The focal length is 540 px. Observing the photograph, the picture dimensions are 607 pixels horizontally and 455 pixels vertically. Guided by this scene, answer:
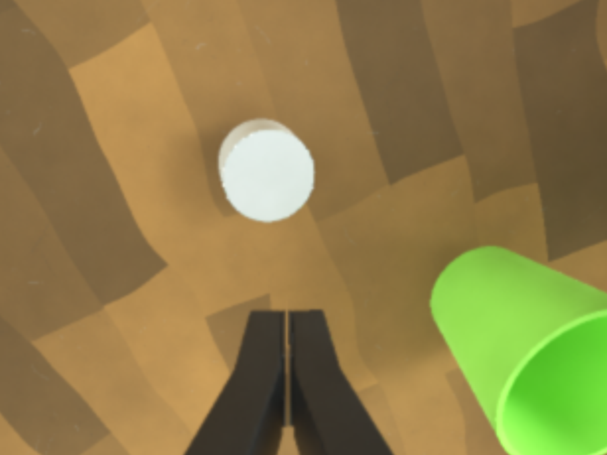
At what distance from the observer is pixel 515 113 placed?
29.7 cm

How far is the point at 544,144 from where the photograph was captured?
30.7cm

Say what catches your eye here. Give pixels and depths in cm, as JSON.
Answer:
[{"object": "cylinder", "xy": [265, 170], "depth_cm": 24.9}, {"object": "cup", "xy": [570, 375], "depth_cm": 29.2}]

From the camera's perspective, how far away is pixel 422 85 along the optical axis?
281 mm

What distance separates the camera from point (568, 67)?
295mm

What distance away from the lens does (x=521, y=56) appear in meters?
0.287
